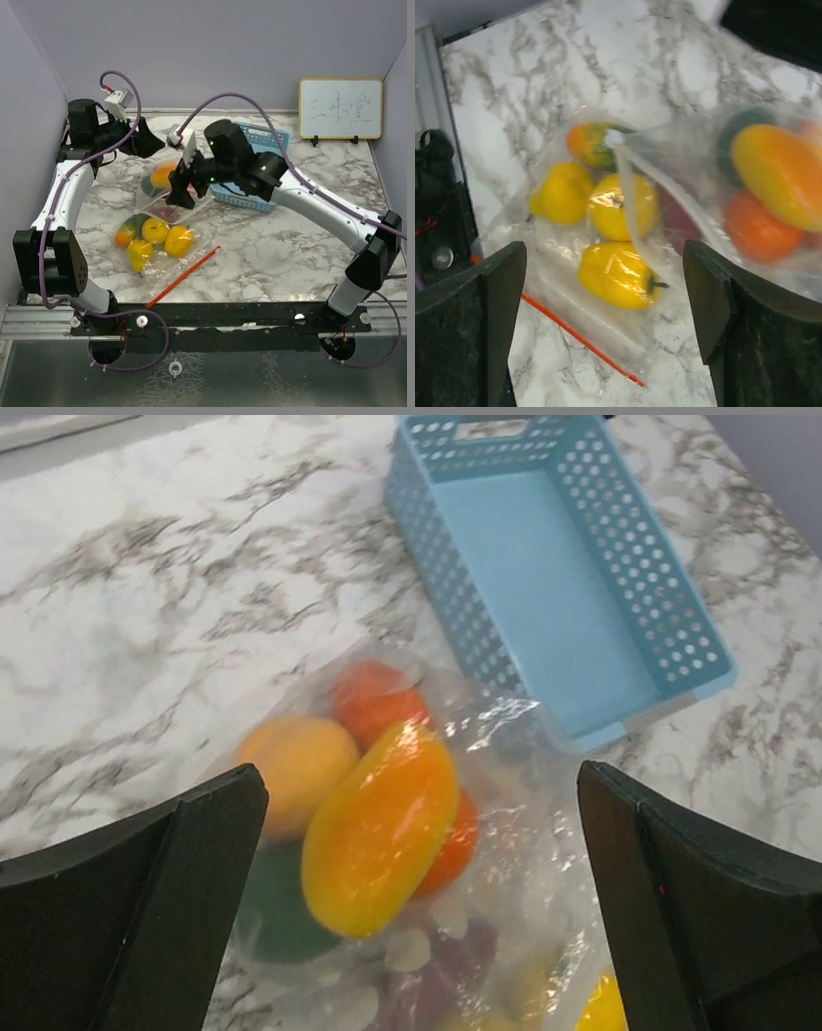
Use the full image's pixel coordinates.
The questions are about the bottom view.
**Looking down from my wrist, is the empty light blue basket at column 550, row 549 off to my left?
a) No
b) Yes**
a) No

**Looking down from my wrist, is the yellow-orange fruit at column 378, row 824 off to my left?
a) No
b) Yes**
b) Yes

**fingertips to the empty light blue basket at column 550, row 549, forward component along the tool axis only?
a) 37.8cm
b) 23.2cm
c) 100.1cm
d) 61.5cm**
a) 37.8cm

